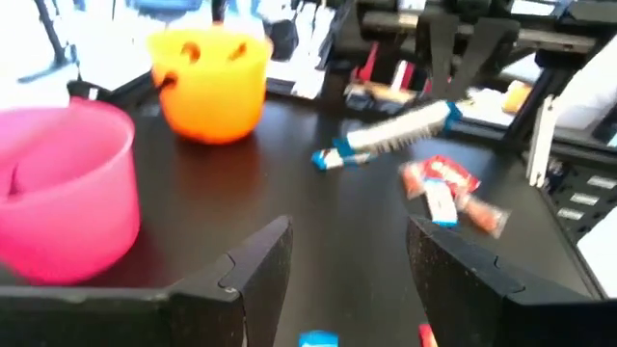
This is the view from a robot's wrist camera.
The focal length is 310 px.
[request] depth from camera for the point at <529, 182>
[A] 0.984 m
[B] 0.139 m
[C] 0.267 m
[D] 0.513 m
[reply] [D] 0.513 m
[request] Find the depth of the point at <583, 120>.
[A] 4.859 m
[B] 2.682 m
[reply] [B] 2.682 m
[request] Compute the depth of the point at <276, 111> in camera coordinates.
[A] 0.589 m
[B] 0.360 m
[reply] [A] 0.589 m
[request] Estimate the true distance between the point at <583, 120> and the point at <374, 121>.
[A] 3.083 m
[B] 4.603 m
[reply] [A] 3.083 m
